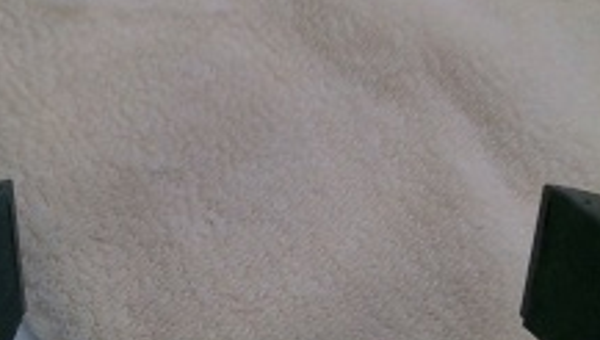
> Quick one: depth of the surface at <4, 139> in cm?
13 cm
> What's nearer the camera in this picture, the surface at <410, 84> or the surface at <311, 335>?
the surface at <311, 335>
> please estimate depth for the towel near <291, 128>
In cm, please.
15 cm
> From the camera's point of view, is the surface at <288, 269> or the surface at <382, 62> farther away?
the surface at <382, 62>
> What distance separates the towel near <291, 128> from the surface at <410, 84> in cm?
4 cm
